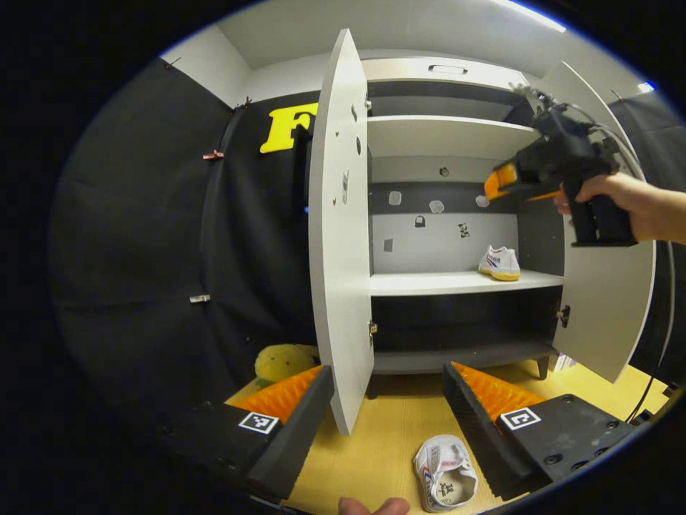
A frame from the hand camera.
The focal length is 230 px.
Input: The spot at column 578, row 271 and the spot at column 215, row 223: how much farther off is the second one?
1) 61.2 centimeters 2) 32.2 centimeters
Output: 1) 61.2 centimeters
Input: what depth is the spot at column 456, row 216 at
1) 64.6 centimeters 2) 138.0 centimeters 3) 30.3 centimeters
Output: 1) 64.6 centimeters
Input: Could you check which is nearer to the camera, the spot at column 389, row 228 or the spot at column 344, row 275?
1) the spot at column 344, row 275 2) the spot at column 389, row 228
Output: 1) the spot at column 344, row 275
